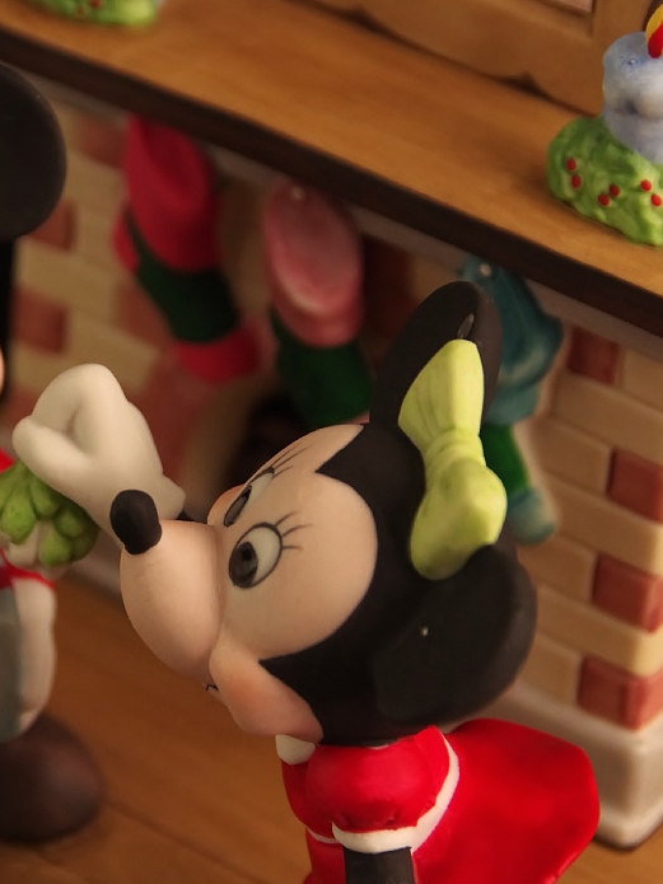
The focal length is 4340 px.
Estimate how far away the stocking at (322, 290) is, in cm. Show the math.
Endpoints: (289, 180), (314, 428)
Physical span: about 3.2 cm
Apparent span = sqrt((314 - 289)^2 + (428 - 180)^2) = 249 px
Depth = focal length * physical span / apparent span = 4340 * 3.2 / 249 = 55.8 cm
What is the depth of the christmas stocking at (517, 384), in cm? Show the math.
Endpoints: (497, 265), (531, 545)
Physical span: about 3.5 cm
Apparent span = sqrt((531 - 497)^2 + (545 - 265)^2) = 282 px
Depth = focal length * physical span / apparent span = 4340 * 3.5 / 282 = 53.9 cm
